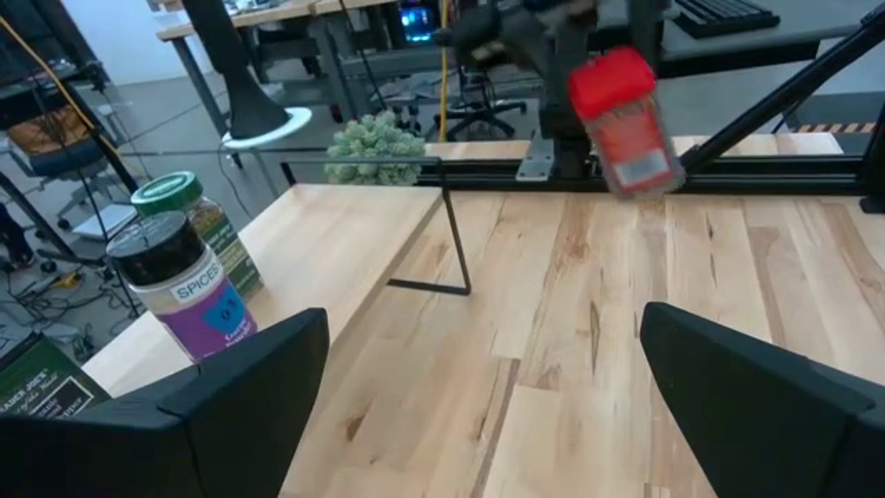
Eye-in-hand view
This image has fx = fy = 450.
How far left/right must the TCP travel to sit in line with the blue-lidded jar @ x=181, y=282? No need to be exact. It comes to 16 centimetres left.
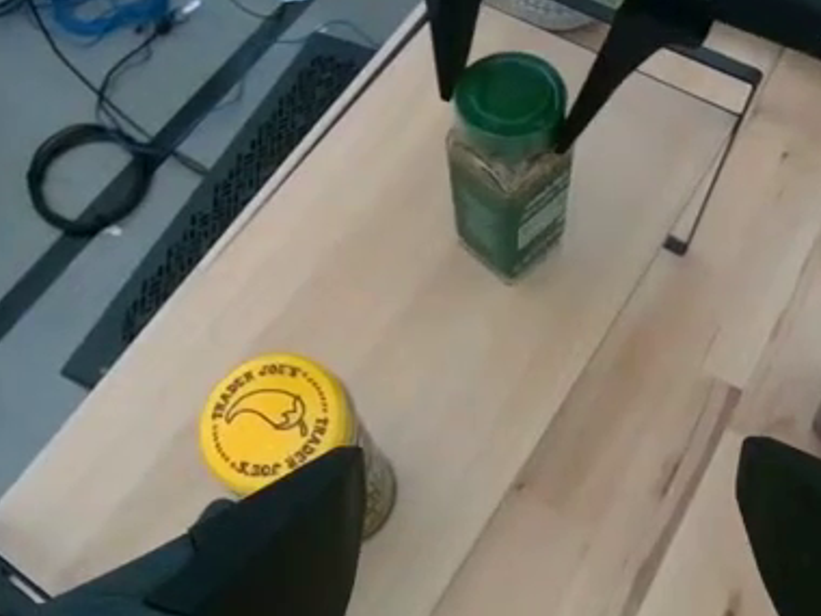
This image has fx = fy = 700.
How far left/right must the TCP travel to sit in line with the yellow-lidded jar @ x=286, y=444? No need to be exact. It comes to 7 centimetres left.
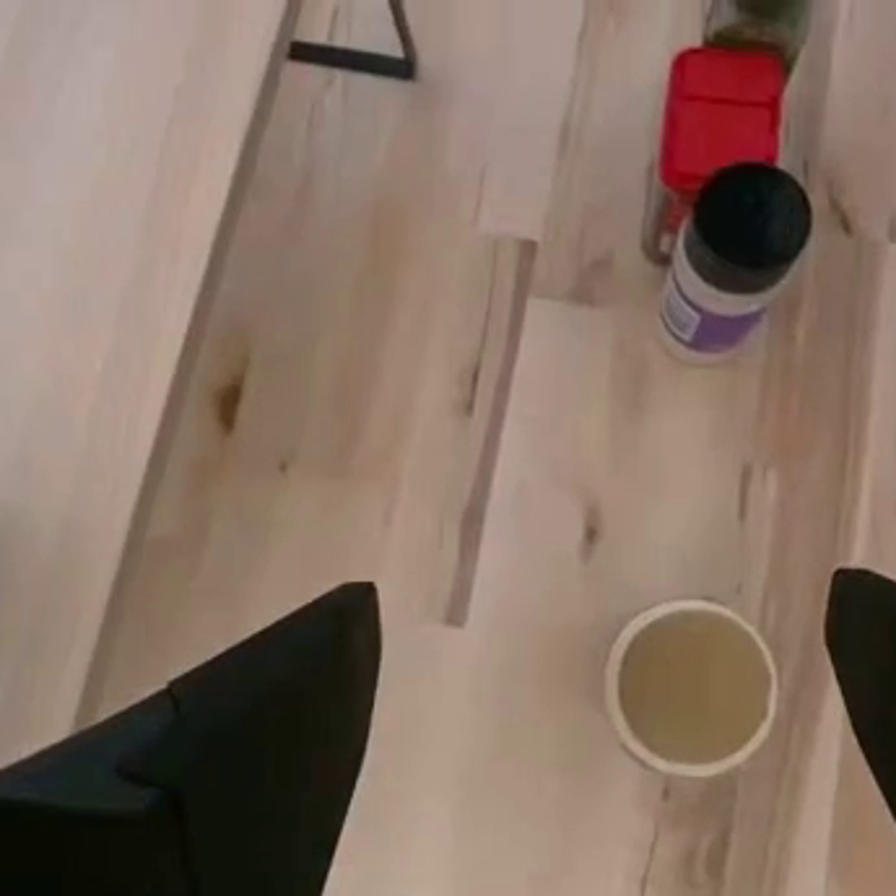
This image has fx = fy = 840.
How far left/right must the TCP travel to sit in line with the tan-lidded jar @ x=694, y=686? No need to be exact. It comes to 5 centimetres right.
